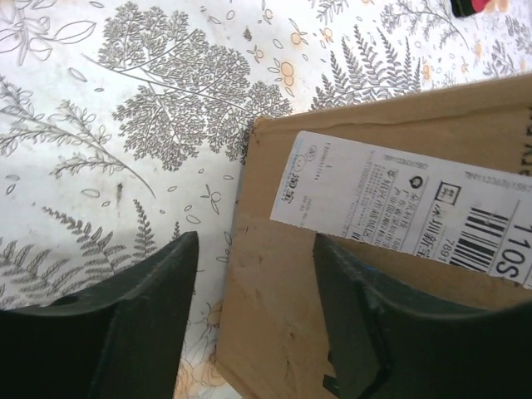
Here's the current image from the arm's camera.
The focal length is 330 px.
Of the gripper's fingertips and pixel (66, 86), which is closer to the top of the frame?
pixel (66, 86)
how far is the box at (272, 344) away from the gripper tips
62 mm
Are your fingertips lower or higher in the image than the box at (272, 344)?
higher
